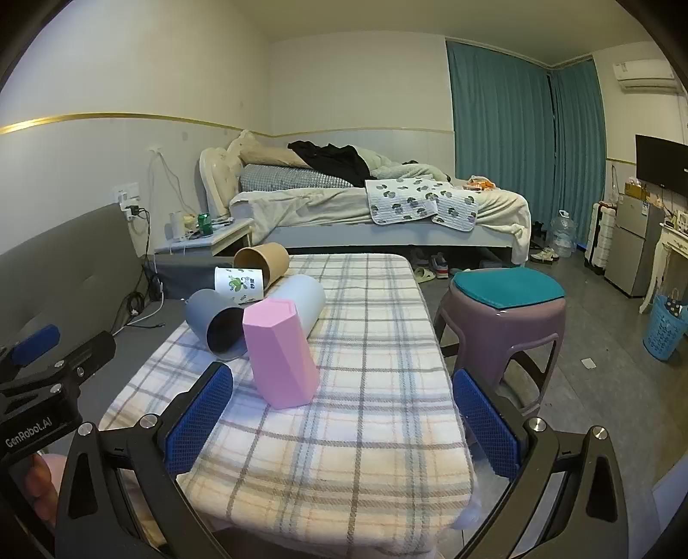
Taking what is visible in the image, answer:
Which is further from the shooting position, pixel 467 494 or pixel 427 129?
pixel 427 129

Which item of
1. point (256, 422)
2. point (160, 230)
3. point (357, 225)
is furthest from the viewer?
point (357, 225)

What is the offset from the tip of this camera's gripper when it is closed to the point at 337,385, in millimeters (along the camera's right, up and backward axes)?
(-7, -66, -140)

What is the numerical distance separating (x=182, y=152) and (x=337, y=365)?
1.608 m

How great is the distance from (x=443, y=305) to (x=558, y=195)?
346.5 centimetres

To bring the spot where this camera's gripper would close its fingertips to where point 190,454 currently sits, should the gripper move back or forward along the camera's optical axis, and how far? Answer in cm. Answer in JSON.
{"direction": "back", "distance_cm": 6.6}

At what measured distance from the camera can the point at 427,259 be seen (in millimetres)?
1765

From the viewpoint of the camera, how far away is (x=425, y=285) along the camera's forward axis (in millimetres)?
1632

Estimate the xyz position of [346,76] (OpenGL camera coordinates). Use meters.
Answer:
(0.029, 2.399, -2.296)

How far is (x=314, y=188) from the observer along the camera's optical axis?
1573 millimetres

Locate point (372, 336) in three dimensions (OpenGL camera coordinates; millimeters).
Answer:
(38, -63, -347)

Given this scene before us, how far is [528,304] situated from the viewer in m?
0.472

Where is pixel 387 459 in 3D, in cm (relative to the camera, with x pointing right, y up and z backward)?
(3.6, -14.0, -18.4)

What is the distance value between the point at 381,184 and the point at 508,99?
2.553 m

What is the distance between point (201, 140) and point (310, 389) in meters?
1.833

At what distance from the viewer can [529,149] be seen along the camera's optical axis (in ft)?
7.859

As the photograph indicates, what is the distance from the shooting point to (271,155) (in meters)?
1.724

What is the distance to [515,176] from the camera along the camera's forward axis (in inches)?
101.60

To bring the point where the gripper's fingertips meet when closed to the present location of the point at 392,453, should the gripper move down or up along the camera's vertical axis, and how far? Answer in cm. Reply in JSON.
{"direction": "down", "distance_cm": 10.1}

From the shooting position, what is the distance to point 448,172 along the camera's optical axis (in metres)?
2.679

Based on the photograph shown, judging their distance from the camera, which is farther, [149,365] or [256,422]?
[149,365]

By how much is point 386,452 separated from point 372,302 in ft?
0.871

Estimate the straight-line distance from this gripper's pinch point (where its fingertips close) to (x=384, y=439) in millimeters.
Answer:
125

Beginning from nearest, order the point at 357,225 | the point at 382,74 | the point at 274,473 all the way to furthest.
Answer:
the point at 274,473 < the point at 357,225 < the point at 382,74

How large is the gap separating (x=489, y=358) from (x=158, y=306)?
111.0 centimetres

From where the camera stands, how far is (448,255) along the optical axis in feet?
6.077
